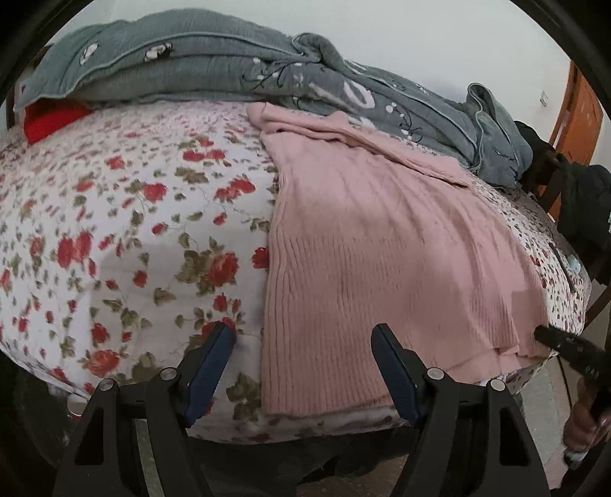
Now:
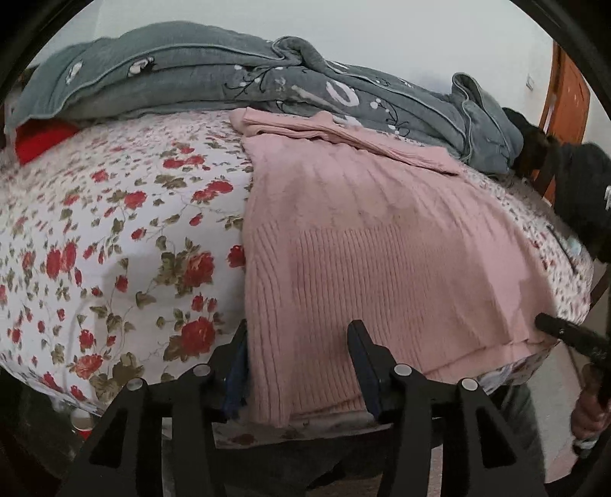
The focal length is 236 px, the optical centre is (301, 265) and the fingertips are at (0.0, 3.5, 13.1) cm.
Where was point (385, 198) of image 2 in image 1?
[402, 208]
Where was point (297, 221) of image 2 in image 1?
[320, 226]
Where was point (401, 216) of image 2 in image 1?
[416, 228]
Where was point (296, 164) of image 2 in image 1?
[319, 167]
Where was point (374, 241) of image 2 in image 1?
[392, 249]
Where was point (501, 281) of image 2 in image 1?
[503, 295]
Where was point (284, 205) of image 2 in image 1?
[308, 210]
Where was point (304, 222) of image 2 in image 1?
[327, 228]
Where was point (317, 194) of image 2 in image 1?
[340, 200]
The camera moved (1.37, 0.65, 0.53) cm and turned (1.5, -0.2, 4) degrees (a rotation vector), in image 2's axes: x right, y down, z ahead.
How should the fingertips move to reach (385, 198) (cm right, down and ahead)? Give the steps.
Same point in image 1: (402, 208)
Lens distortion: too large to triangulate
Depth ≈ 17.1 cm
Right of the camera ≈ 6.6 cm
Down from the camera ≈ -5.2 cm
Offset = (right, down, depth) − fingertips = (6.6, -5.2, 17.1) − (0.0, 3.5, 13.1) = (6.6, -8.7, 4.0) cm
Would the fingertips close on that exact spot? no
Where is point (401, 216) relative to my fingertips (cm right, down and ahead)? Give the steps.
Same point in image 1: (416, 228)
Lens distortion: too large to triangulate
Depth ≈ 16.2 cm
Right of the camera ≈ 7.4 cm
Down from the camera ≈ -3.7 cm
Offset = (right, down, depth) − fingertips = (7.4, -3.7, 16.2) − (0.0, 3.5, 13.1) = (7.4, -7.2, 3.1) cm
Would the fingertips close on that exact spot? no
